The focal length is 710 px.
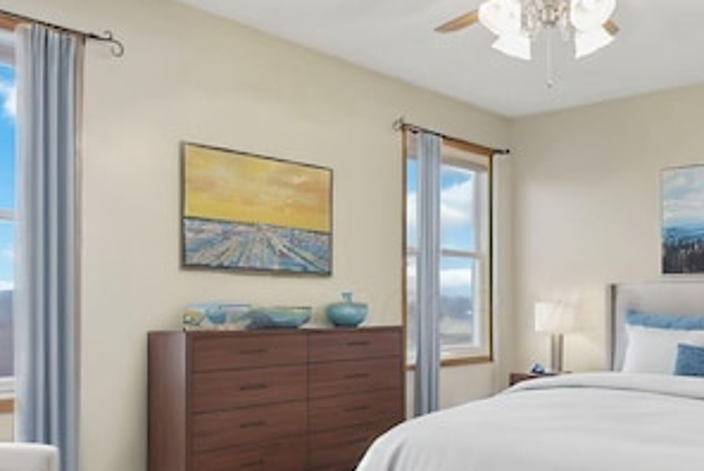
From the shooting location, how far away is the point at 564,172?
567cm

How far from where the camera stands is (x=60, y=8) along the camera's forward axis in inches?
152

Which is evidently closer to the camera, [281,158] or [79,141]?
[79,141]

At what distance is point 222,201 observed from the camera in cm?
436

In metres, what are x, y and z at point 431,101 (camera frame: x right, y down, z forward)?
(0.65, -1.01, 5.55)

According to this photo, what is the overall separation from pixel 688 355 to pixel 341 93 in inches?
111

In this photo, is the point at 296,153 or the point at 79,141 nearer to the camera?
the point at 79,141

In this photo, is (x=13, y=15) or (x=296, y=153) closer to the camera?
(x=13, y=15)

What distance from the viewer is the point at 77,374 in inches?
146

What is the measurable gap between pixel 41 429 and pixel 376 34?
278cm

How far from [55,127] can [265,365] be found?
1.51 metres

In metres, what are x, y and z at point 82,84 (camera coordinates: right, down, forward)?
(-1.26, -0.71, 3.88)

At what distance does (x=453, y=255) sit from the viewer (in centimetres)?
572

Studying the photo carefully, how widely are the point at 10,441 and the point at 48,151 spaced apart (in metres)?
1.36

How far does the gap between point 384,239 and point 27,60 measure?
2.37m

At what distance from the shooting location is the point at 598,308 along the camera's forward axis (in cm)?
530

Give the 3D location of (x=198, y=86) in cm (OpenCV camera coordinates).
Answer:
(-81, -81, 431)

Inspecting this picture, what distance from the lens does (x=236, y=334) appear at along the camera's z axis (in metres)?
3.85

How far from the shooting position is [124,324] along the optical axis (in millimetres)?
3951

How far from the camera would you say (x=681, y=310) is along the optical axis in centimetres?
456

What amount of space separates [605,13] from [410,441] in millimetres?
1906
